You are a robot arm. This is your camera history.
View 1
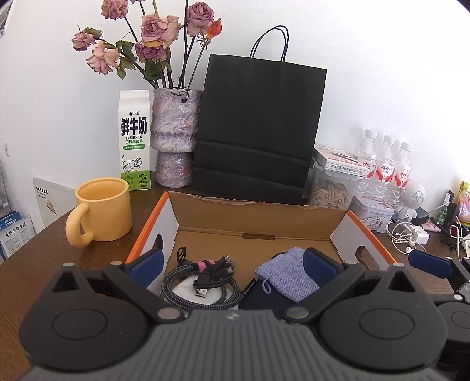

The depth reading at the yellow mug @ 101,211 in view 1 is 28.4 cm.
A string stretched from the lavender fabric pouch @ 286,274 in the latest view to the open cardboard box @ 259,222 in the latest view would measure 14.0 cm.
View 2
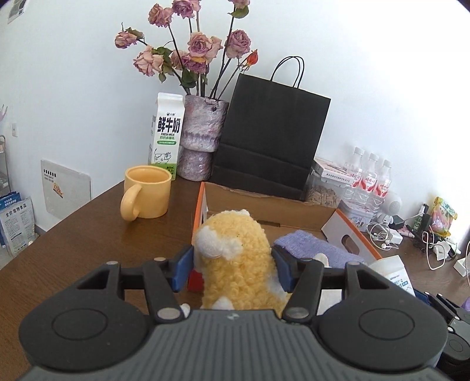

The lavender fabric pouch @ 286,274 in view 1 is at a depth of 24.2 cm.
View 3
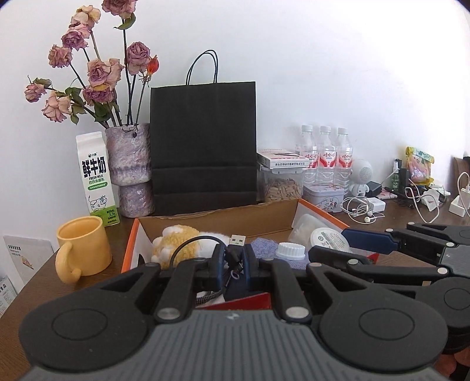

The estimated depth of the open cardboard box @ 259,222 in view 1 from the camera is 37.2 cm.
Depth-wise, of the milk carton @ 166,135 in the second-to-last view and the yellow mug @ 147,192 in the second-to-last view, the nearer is the yellow mug.
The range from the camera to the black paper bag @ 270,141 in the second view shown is 55.9 cm.
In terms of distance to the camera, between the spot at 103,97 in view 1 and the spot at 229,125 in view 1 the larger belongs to the spot at 103,97 in view 1.
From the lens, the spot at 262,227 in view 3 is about 44.2 cm away.
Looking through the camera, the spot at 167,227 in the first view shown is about 31.5 cm away.
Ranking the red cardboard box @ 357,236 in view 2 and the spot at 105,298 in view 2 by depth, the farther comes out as the red cardboard box @ 357,236 in view 2.
